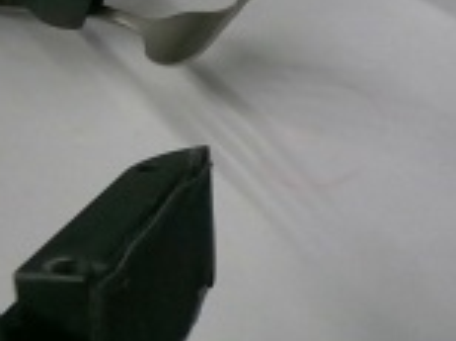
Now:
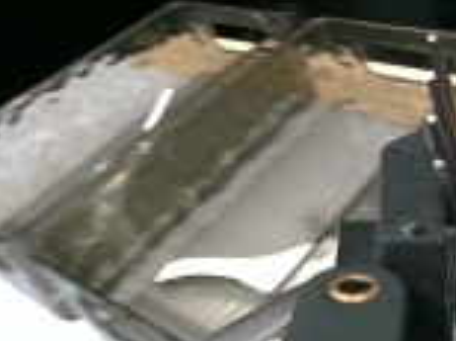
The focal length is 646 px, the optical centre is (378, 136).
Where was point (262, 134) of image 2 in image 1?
out of view
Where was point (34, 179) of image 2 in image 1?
out of view
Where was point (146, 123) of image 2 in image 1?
out of view
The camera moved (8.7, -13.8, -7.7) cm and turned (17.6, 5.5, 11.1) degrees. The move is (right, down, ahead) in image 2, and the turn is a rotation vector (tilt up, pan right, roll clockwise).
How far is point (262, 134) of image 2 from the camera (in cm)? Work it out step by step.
Match in image 1: out of view, so can't triangulate
Depth by eye ≈ 48.4 cm
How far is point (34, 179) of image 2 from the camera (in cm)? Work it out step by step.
Match in image 1: out of view, so can't triangulate
Depth by eye ≈ 51.1 cm
